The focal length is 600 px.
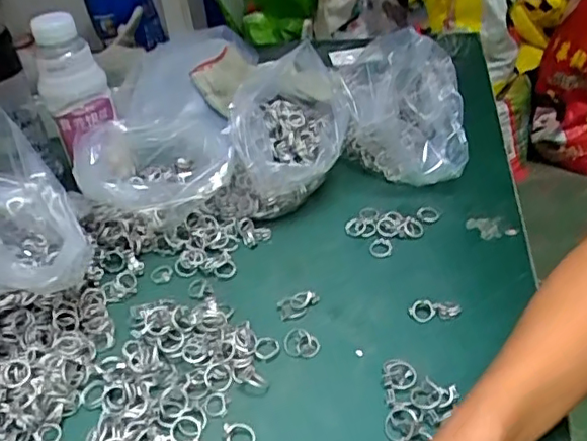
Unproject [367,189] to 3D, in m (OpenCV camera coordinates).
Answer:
(0.080, -0.033, 0.644)

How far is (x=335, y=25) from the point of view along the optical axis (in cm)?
167.6

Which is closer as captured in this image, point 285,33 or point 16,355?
point 16,355

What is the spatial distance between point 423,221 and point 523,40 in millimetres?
1445

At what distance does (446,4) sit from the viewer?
1671mm

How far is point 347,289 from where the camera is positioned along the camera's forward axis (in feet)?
1.745

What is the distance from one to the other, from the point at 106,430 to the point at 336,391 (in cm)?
17.1

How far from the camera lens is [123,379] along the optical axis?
1.531ft

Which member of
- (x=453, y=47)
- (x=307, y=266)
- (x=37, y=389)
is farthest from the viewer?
(x=453, y=47)

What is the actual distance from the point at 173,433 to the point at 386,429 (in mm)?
152

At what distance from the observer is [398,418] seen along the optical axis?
421 millimetres

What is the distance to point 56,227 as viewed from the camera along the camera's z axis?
50.4 centimetres

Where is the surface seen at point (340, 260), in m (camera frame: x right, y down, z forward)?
(0.044, 0.038, 0.563)

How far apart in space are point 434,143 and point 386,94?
77 millimetres

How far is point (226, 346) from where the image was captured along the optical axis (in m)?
0.482

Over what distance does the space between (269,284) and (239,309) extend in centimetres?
4.0

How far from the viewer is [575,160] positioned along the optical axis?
1830mm

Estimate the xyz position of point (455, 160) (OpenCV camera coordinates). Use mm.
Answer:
(166, -61, 612)

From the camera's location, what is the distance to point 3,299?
0.494 meters

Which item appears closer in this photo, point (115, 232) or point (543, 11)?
point (115, 232)

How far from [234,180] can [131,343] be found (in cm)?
21.1

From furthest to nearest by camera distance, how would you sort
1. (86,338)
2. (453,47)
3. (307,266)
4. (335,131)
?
(453,47) → (335,131) → (307,266) → (86,338)

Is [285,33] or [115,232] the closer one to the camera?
[115,232]
